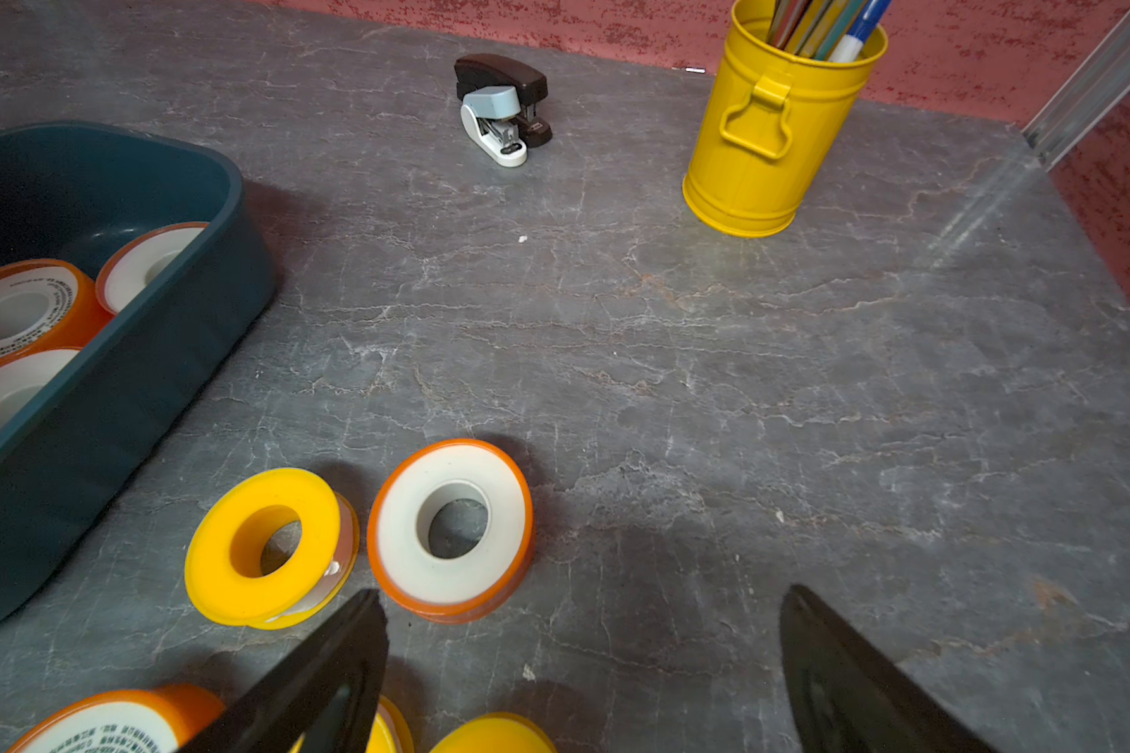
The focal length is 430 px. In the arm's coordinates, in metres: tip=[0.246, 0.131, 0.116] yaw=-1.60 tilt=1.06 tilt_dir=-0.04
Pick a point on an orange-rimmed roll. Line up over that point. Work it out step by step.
Orange-rimmed roll: at (451, 532)
Going straight down, the gripper lands at: (572, 648)
Offset right in the picture ≈ -0.059 m
Offset up in the picture ≈ 0.043 m
Picture right, in the arm's axes = (cos(yaw), sin(yaw)) = (cos(-1.60), sin(-1.60)) = (-0.029, -1.000)
Picture up, in the arm's axes = (-sin(yaw), cos(yaw)) = (1.000, -0.029)
Move = offset right · picture right + offset up · picture up = -0.059 · (-0.029, -1.000) + 0.043 · (1.000, -0.029) = (0.045, 0.058) m
Target = tip + move = (0.246, 0.131) + (0.045, 0.058) = (0.291, 0.189) m
Distance to move = √(0.045² + 0.058²) = 0.073 m
Lined up to begin with (within 0.02 m)? 0.073 ≥ 0.02, so no
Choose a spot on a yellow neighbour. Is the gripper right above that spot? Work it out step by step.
Yellow neighbour: at (269, 545)
Going straight down, the gripper lands at: (572, 648)
Offset right in the picture ≈ -0.140 m
Offset up in the picture ≈ 0.035 m
Picture right, in the arm's axes = (cos(yaw), sin(yaw)) = (cos(-1.60), sin(-1.60)) = (-0.029, -1.000)
Picture up, in the arm's axes = (-sin(yaw), cos(yaw)) = (1.000, -0.029)
Move = offset right · picture right + offset up · picture up = -0.140 · (-0.029, -1.000) + 0.035 · (1.000, -0.029) = (0.039, 0.139) m
Target = tip + move = (0.246, 0.131) + (0.039, 0.139) = (0.285, 0.270) m
Distance to move = √(0.039² + 0.139²) = 0.144 m
Lined up (within 0.02 m)? 0.144 ≥ 0.02, so no
